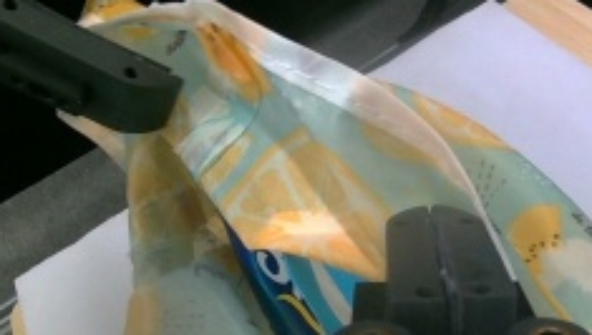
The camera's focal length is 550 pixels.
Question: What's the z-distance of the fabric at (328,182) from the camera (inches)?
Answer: 6.9

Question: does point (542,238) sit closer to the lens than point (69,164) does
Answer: Yes

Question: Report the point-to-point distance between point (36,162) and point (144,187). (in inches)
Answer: 54.2

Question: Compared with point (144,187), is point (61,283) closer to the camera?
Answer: No

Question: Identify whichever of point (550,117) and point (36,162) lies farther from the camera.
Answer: point (36,162)

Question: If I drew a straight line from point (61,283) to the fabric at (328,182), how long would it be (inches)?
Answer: 14.5

